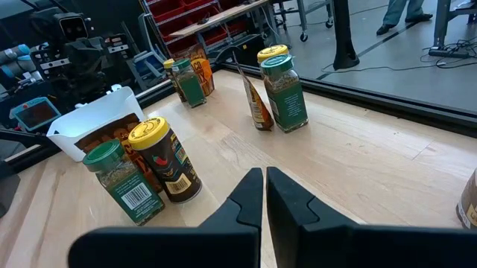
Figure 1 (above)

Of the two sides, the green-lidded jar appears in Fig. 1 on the left.
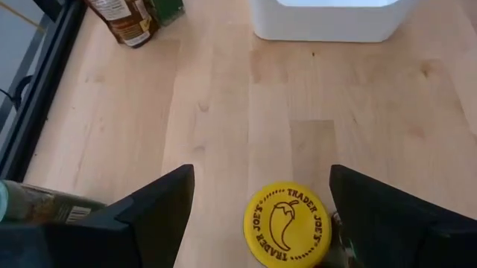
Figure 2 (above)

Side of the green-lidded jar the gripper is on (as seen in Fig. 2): right
